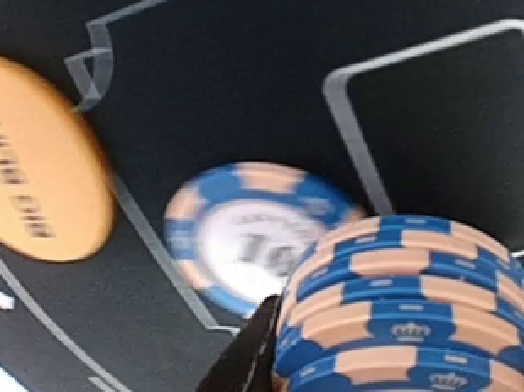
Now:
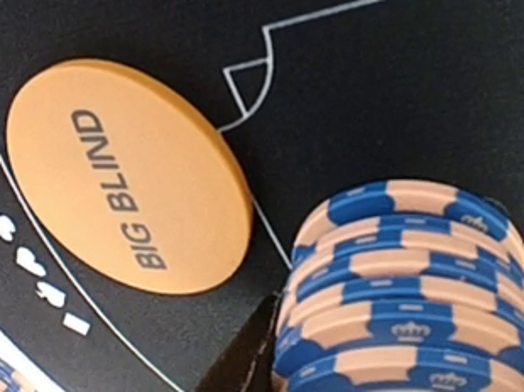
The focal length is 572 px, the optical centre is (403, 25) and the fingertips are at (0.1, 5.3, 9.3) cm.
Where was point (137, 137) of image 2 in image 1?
[17, 119]
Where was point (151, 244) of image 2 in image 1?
[38, 214]
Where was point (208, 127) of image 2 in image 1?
[69, 109]
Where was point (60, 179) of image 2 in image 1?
out of view
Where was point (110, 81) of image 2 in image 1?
out of view
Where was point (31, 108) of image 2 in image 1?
out of view
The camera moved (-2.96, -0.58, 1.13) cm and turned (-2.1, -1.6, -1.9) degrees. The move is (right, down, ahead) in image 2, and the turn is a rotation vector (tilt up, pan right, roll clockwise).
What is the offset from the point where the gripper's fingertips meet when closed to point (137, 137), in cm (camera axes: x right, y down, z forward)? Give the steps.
Same point in image 1: (17, 119)
Lens distortion: too large to triangulate
Depth ≈ 8.2 cm
Right of the camera ≈ -4.1 cm
Down from the camera ≈ 1.8 cm
Offset = (right, down, depth) - fingertips = (-4.1, 1.8, 8.2) - (0.1, 5.3, 9.3) = (-4.2, -3.5, -1.1) cm
Would closing now pinch that exact spot? no
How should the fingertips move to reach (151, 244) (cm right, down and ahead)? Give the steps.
Same point in image 1: (38, 214)
Lens distortion: too large to triangulate
Depth ≈ 9.1 cm
Right of the camera ≈ -4.5 cm
Down from the camera ≈ 3.9 cm
Offset = (right, down, depth) - fingertips = (-4.5, 3.9, 9.1) - (0.1, 5.3, 9.3) = (-4.6, -1.4, -0.2) cm
Would closing now pinch that exact spot? maybe
